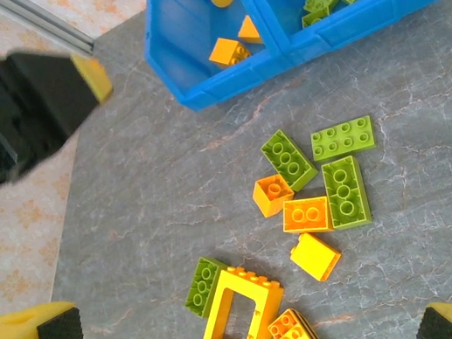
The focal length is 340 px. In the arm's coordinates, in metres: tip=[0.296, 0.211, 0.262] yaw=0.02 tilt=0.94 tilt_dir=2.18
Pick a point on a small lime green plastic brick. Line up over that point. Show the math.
Small lime green plastic brick: at (281, 150)
Going straight down, the gripper lands at: (427, 296)
Error right in the picture ≈ -0.121 m
Error up in the picture ≈ 0.152 m
Picture right, in the arm's axes = (cos(yaw), sin(yaw)) = (cos(0.02), sin(0.02)) = (1.000, 0.020)
Picture up, in the arm's axes = (-sin(yaw), cos(yaw)) = (-0.020, 1.000)
Move = error right · picture right + error up · picture up = -0.121 · (1.000, 0.020) + 0.152 · (-0.020, 1.000) = (-0.124, 0.150) m
New position = tip + move = (0.296, 0.211) + (-0.124, 0.150) = (0.172, 0.361) m
Distance to move = √((-0.124)² + 0.150²) = 0.195 m
Lined up before the move (within 0.02 m)? 0.195 ≥ 0.02, so no
